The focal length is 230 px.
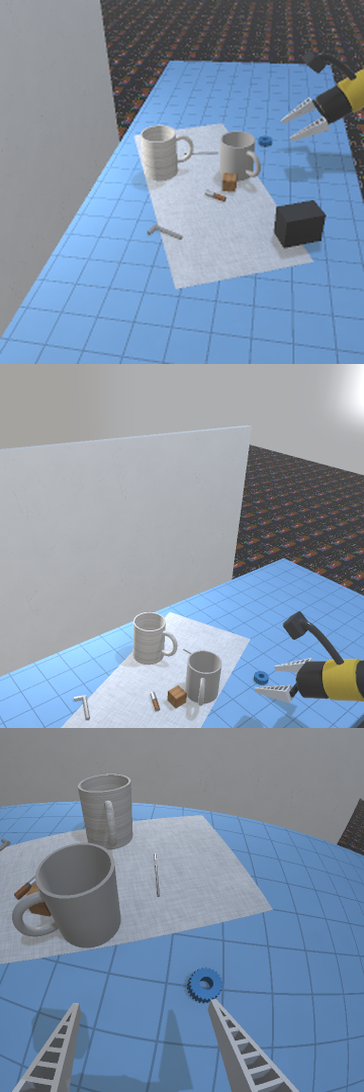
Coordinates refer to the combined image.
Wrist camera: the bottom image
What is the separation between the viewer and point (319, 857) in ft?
1.272

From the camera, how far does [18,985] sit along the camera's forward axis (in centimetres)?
17.2

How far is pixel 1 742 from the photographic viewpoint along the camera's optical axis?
0.406 metres

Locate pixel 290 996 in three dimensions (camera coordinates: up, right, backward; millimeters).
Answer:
(-89, 120, -213)

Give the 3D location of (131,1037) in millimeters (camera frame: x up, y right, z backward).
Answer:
(-109, -39, -169)

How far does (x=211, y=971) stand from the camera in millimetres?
206

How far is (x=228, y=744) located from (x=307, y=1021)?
24.26 inches

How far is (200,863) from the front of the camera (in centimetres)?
31.5

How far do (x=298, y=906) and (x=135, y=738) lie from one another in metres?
0.556

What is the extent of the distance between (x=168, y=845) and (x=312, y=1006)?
0.287 m

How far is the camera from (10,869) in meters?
0.262

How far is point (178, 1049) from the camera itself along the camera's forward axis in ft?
0.555

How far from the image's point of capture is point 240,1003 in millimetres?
202

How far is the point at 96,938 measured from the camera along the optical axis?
0.669ft

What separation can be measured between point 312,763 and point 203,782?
33.9 cm

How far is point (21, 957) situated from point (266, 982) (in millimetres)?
258

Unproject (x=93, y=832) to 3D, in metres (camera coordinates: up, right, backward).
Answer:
(0.109, -0.120, -0.285)

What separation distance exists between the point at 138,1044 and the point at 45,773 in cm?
76.4
